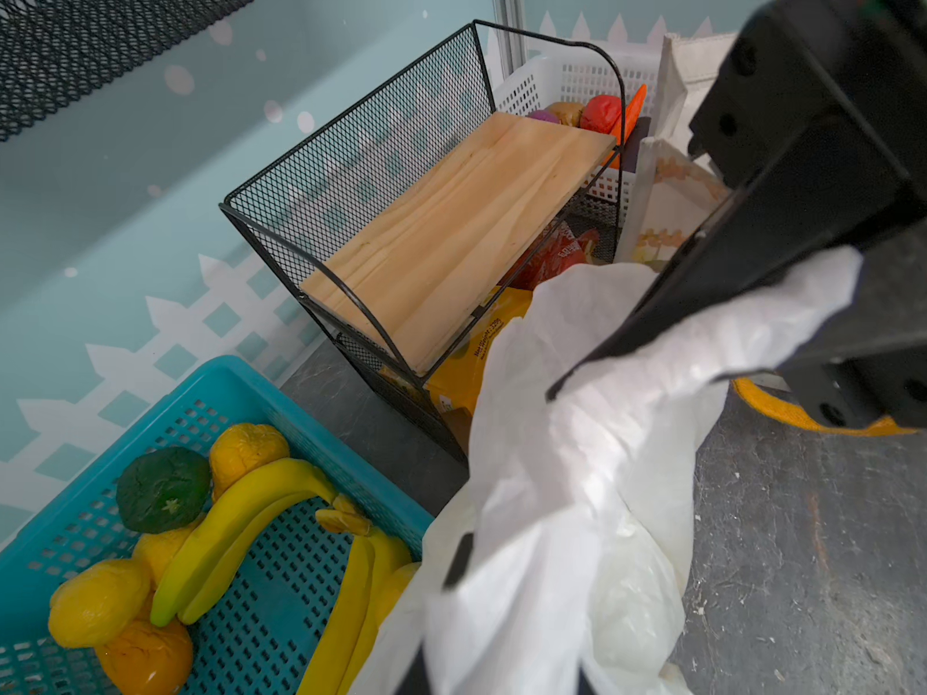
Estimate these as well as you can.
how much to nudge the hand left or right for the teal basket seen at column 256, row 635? 205 mm left, roughly.
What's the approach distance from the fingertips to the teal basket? About 135 mm.
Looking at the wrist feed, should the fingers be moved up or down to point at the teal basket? Needs to go down.
